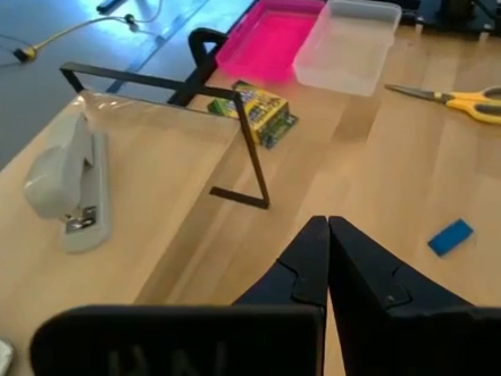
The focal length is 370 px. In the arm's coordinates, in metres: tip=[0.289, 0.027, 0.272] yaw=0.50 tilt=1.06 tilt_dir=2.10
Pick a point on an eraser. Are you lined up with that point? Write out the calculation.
Eraser: pixel (450, 237)
Where the gripper would land if it went straight down: below the image
Gap right in the image ≈ 0.150 m
Gap up in the image ≈ 0.155 m
Image right, in the arm's axes = (cos(yaw), sin(yaw)) = (cos(0.50), sin(0.50)) = (0.878, 0.479)
Image up, in the arm's axes = (-sin(yaw), cos(yaw)) = (-0.479, 0.878)
Move = gap right * image right + gap up * image up = 0.150 * (0.878, 0.479) + 0.155 * (-0.479, 0.878) = (0.057, 0.208) m
Target = tip + move = (0.289, 0.027) + (0.057, 0.208) = (0.346, 0.235) m
Distance to move = sqrt(0.057^2 + 0.208^2) = 0.216 m
Lined up (within 0.02 m)? 0.216 >= 0.02, so no
